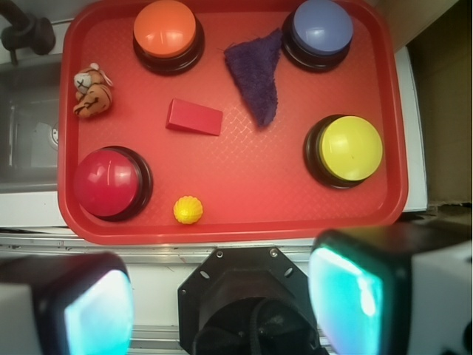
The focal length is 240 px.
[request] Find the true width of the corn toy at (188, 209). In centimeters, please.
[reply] approximately 3.2 centimeters
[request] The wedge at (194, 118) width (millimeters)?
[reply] approximately 31 millimeters
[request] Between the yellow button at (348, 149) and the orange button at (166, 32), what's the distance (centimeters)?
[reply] approximately 23.0 centimeters
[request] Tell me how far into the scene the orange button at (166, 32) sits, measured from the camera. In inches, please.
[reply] approximately 10.0 inches
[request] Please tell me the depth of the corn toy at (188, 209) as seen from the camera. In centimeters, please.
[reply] approximately 26.0 centimeters
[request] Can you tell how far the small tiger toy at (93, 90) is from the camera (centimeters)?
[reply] approximately 26.9 centimeters
